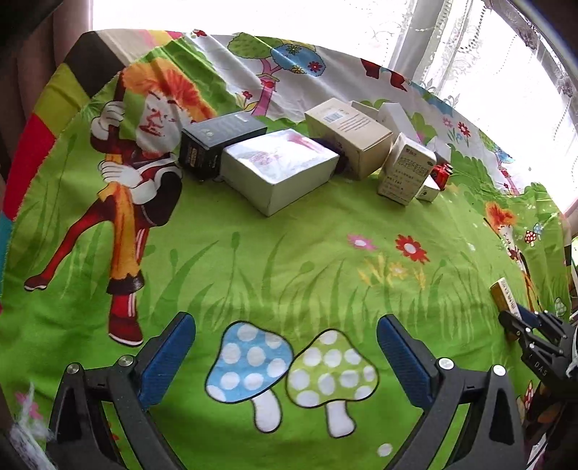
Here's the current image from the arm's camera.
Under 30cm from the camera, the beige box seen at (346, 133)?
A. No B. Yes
B.

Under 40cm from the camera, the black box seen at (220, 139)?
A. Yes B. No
A.

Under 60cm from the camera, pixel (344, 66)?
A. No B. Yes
B.

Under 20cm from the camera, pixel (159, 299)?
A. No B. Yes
B.

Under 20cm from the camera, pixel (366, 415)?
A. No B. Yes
B.

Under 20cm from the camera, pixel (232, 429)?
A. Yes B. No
A.

